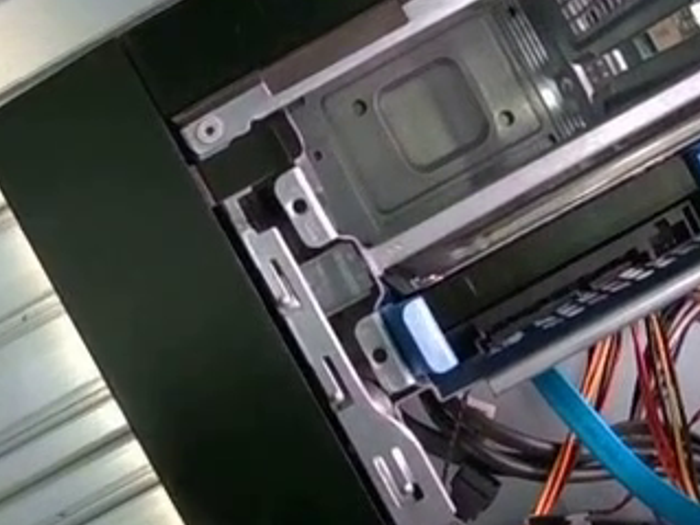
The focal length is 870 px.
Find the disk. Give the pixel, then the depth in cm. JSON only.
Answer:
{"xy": [589, 288], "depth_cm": 19.6}

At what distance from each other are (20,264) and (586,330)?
0.234m

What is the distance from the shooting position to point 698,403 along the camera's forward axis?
344 millimetres

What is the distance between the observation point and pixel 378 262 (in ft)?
0.619

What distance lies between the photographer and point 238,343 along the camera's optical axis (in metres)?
0.171

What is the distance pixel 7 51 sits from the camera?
336mm

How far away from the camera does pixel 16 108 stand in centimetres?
16.6

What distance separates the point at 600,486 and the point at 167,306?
22.9 cm

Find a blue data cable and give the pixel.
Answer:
[648, 479]

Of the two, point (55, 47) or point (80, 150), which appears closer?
point (80, 150)

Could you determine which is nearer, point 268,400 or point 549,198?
point 268,400

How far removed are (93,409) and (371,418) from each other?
0.201m

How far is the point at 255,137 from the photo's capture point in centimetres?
17.2

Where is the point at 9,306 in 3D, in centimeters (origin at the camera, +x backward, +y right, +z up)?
(-34.1, -13.6, -1.8)

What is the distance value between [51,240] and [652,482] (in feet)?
0.517

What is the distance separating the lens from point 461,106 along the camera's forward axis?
338 millimetres

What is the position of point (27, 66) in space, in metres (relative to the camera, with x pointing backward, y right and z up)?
(-0.337, -0.129, 0.078)

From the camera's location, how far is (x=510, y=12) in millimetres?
337

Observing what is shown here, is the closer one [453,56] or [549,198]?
[549,198]
